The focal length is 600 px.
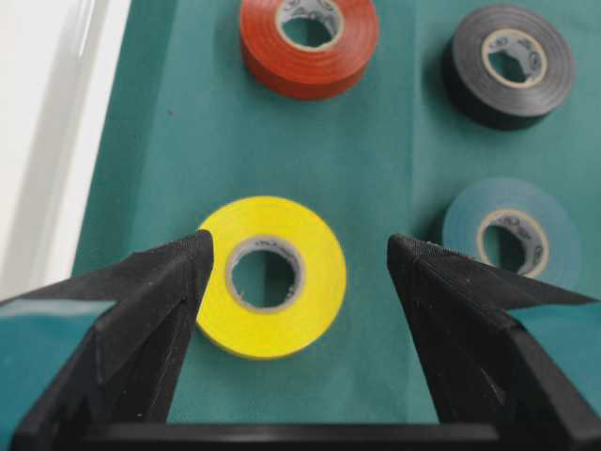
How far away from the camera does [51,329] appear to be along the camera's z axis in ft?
0.314

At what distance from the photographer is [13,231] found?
10.95 inches

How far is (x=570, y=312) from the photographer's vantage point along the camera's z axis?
3.75 inches

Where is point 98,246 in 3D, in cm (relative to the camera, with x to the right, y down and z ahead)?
(-9.0, 1.2, 28.1)

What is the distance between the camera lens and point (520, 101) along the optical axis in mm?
316

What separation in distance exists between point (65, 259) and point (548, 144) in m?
0.259

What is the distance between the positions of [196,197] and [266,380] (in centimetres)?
9.4

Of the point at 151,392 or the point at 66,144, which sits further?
the point at 66,144

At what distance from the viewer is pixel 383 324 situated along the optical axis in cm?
28.8

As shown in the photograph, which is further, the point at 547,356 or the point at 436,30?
the point at 436,30

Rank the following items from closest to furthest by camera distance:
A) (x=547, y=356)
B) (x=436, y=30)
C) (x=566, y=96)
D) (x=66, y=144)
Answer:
(x=547, y=356) → (x=66, y=144) → (x=566, y=96) → (x=436, y=30)

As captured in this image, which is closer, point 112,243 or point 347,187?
point 112,243

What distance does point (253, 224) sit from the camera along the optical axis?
276 mm

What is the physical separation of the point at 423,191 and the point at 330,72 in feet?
0.257

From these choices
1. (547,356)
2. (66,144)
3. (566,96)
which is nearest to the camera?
(547,356)

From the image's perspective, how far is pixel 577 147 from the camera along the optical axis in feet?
1.098

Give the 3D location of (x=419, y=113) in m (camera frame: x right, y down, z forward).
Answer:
(0.071, -0.059, 0.327)

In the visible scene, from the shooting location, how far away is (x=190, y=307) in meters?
0.148

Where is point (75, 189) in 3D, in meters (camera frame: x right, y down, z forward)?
(-0.088, -0.013, 0.246)

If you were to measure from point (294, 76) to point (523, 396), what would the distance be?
23.9 cm

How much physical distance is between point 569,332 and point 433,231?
21.4 centimetres

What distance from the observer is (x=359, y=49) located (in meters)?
0.312
